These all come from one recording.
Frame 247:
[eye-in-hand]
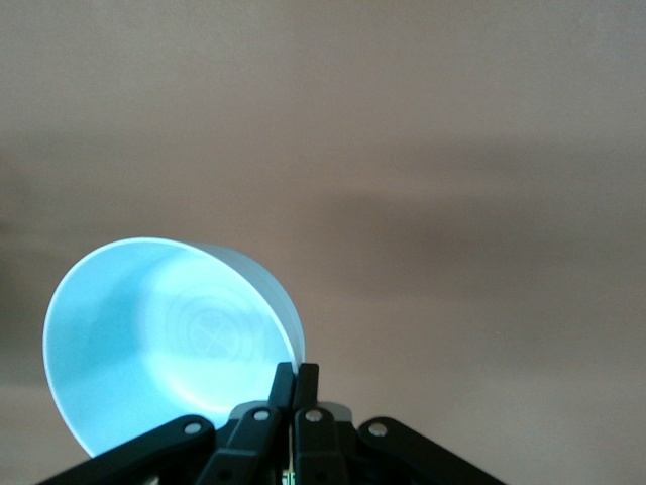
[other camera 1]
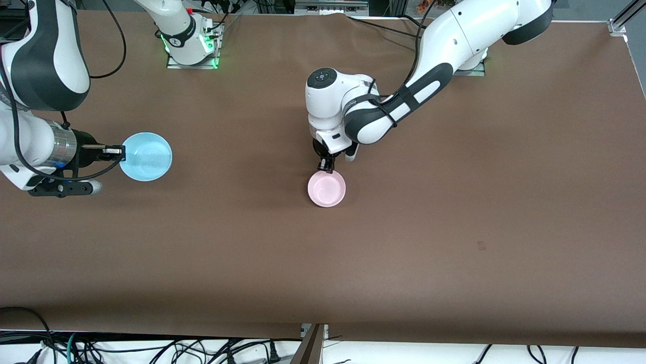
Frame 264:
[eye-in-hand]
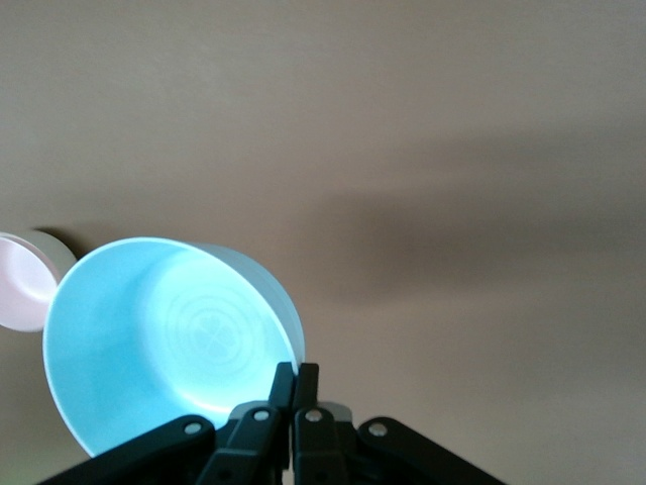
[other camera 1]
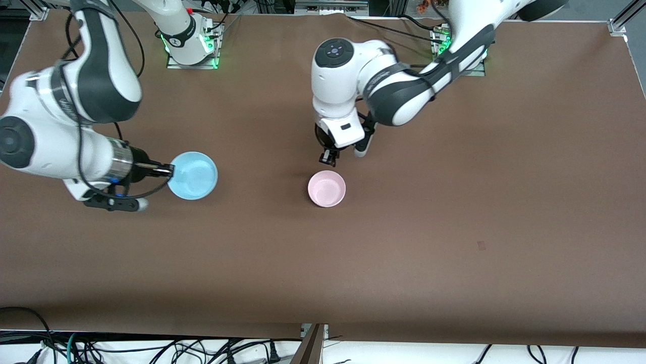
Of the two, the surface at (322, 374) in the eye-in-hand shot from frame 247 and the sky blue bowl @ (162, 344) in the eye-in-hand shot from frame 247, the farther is the surface at (322, 374) in the eye-in-hand shot from frame 247.
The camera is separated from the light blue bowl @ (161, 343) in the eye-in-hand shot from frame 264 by 19.9 cm.
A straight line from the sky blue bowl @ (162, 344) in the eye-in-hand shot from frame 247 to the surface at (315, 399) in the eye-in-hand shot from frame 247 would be 10.5 cm long.
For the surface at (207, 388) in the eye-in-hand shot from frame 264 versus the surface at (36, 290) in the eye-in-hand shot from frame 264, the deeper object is the surface at (36, 290) in the eye-in-hand shot from frame 264.
